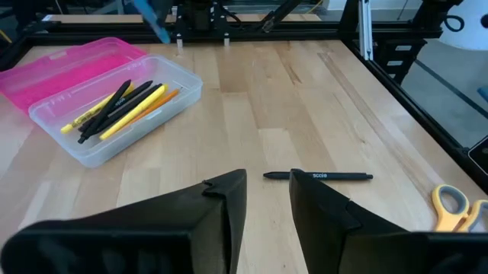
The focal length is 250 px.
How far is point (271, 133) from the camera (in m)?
0.382
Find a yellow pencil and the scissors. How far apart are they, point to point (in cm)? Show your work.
Yellow pencil: pixel (145, 103), depth: about 38.7 cm
Scissors: pixel (450, 218), depth: about 28.8 cm
Difference across the image: about 42.5 cm
Depth difference = 38.7 - 28.8 = 9.9 cm
Distance = sqrt(difference across the image^2 + depth difference^2) = sqrt(42.5^2 + 9.9^2) = 43.6 cm
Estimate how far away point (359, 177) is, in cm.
32.4
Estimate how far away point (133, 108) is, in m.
0.387
